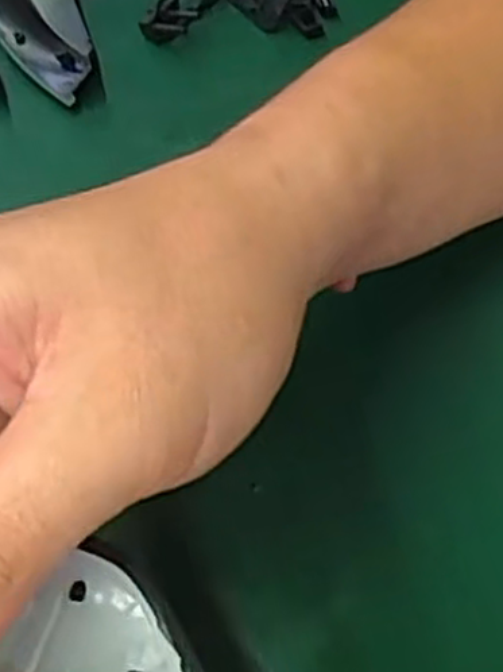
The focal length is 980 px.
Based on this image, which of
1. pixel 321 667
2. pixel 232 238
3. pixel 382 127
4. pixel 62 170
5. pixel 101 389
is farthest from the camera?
pixel 62 170

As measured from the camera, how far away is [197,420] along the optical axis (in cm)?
19.1

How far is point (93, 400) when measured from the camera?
0.598 feet

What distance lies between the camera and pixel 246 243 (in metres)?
0.21

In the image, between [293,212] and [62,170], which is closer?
[293,212]

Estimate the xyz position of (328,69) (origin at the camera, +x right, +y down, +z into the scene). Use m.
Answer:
(0.021, -0.072, 0.260)

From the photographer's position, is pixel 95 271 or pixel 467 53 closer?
pixel 95 271

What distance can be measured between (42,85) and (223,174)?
15.3cm

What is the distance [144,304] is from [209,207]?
0.03 m

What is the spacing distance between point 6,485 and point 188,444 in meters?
0.04

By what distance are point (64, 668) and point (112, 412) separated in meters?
0.07

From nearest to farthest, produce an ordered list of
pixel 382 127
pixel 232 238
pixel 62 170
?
pixel 232 238, pixel 382 127, pixel 62 170

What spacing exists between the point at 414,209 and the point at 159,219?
0.285 ft

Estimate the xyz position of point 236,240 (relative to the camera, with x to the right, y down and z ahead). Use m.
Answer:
(-0.003, -0.020, 0.207)

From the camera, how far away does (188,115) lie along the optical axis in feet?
1.16

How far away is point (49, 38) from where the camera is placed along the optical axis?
0.35 m

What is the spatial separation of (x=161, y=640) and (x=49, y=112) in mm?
199

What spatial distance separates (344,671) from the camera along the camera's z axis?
27.1cm

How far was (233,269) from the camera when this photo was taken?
20.3 centimetres

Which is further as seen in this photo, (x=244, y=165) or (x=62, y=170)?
(x=62, y=170)

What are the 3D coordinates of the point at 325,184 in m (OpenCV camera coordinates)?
(0.017, -0.036, 0.227)

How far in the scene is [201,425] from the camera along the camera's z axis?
7.56 inches

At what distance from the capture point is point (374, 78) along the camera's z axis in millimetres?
249
